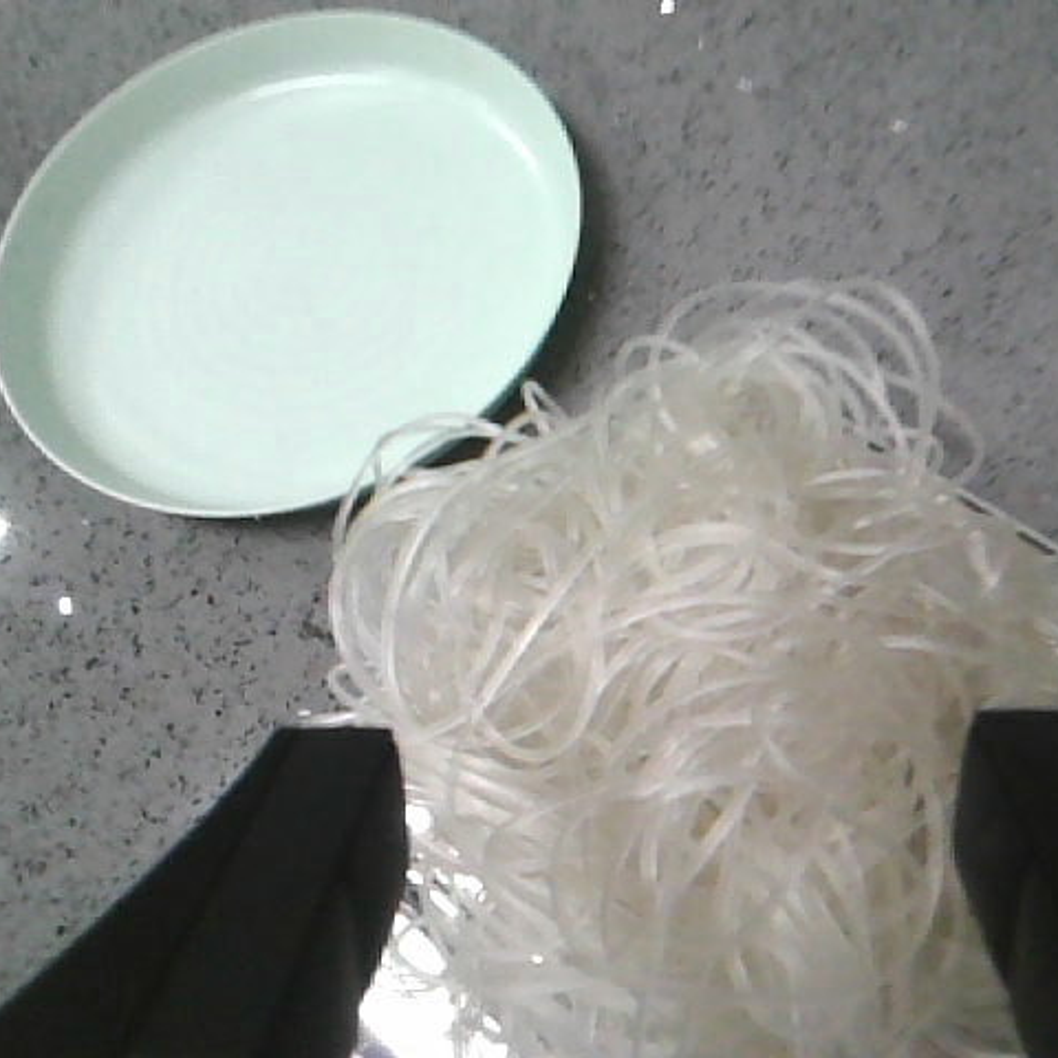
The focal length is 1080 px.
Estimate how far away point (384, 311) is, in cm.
33.6
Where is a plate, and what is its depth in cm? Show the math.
Position in the image: (298, 243)
Endpoints: (13, 413), (549, 106)
Apparent size = sqrt((549 - 13)**2 + (413 - 106)**2) = 618 px
True size ~ 18.3 cm
Distance from the camera = focal length * true size / apparent size = 1080 * 18.3 / 618 = 32.0 cm
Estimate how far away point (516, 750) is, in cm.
18.0
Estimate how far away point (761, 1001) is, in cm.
16.2
